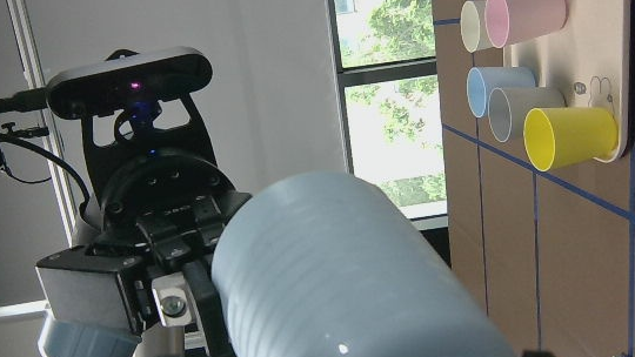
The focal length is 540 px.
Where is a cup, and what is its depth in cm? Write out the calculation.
Pixel: (562, 135)
Endpoints: (570, 108), (571, 163)
Apparent size = sqrt((571 - 570)^2 + (163 - 108)^2) = 55 px
Actual size ≈ 6.5 cm
Depth = focal length * actual size / apparent size = 540 * 6.5 / 55 = 63.8 cm
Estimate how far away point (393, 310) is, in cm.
12.4
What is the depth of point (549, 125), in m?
0.620
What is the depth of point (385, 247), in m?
0.147
